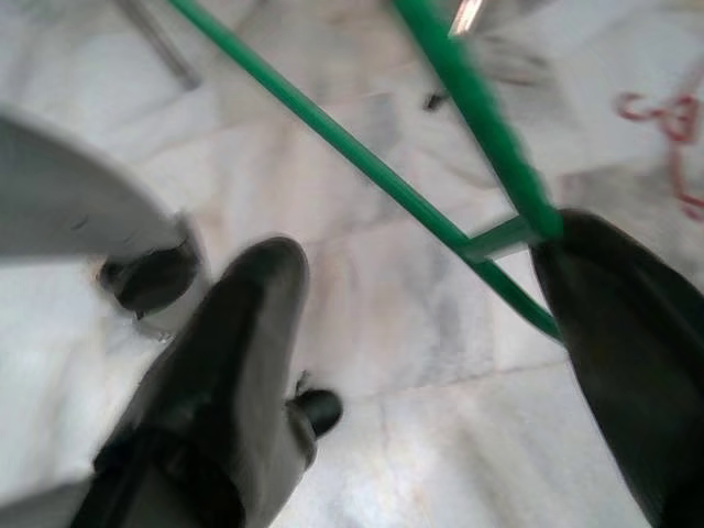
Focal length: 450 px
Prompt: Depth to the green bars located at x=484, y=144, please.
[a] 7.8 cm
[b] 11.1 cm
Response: [a]

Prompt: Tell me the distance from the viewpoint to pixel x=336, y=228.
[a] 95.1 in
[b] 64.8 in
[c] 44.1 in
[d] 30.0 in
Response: [d]

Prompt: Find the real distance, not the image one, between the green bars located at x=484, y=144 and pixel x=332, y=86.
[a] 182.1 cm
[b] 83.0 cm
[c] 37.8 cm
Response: [b]

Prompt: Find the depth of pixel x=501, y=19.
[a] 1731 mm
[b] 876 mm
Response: [b]

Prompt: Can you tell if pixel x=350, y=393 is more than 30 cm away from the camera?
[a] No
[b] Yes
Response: [b]

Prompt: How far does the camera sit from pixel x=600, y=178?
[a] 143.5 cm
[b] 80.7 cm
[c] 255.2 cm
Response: [b]

